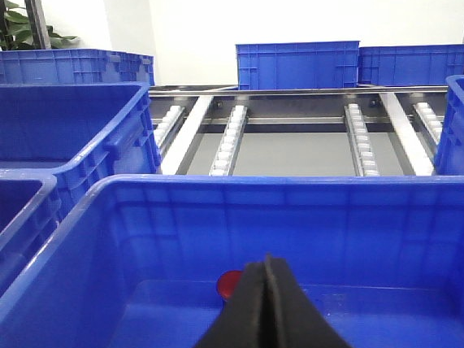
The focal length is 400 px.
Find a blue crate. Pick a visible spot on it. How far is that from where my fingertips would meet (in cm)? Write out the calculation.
Where the fingertips would meet: pixel (265, 290), depth ≈ 11.7 cm
Blue crate: pixel (313, 64), depth ≈ 127.0 cm
Ahead = object depth - fingertip depth = 127.0 - 11.7 = 115.3 cm
Right of the fingertips ≈ 15.9 cm
Down from the fingertips ≈ -40.8 cm
Distance = √(ahead² + right² + down²) = √(115.3² + 15.9² + (-40.8)²) = 123.3 cm
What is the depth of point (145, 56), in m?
1.797
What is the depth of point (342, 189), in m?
0.420
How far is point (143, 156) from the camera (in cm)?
68.9
